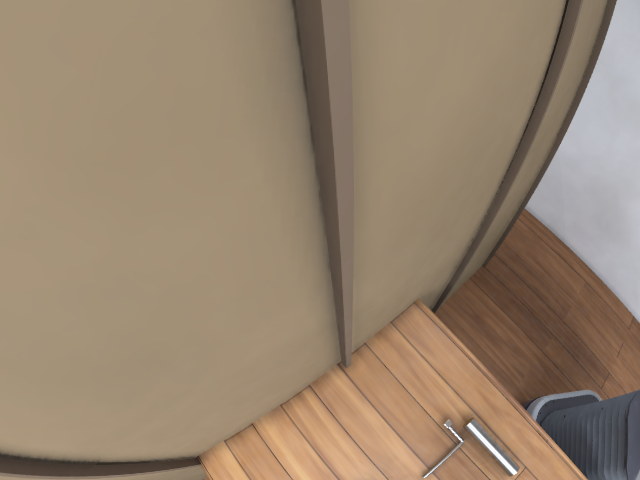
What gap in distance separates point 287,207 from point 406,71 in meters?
0.134

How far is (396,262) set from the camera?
1.561 ft

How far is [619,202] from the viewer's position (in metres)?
1.187

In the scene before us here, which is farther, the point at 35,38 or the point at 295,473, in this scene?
the point at 295,473

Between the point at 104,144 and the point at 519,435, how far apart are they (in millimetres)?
942

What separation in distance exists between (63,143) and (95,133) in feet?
0.051

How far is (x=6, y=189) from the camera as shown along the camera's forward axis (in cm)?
8.6

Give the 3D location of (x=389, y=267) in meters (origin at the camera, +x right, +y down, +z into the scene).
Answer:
(0.107, 0.042, 0.470)

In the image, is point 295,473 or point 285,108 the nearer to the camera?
point 285,108

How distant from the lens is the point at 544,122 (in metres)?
0.571

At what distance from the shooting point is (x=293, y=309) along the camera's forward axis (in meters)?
0.351

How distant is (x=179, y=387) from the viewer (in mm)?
308

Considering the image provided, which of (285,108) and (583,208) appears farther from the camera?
(583,208)

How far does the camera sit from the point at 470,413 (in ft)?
2.086

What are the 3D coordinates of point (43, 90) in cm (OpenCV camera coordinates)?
(-10.7, -5.8, 7.7)

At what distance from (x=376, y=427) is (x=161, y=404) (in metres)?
0.536

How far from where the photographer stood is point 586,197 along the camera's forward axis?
139.0cm

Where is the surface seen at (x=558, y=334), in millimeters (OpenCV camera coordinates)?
(1387, 549, 1383)

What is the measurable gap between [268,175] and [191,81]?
8.2cm

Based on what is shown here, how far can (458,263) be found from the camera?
917mm

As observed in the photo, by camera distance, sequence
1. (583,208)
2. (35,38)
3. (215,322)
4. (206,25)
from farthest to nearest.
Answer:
(583,208) > (215,322) > (206,25) > (35,38)

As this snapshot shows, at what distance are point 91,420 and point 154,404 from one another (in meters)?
0.083

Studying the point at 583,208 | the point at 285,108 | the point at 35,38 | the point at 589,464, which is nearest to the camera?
the point at 35,38
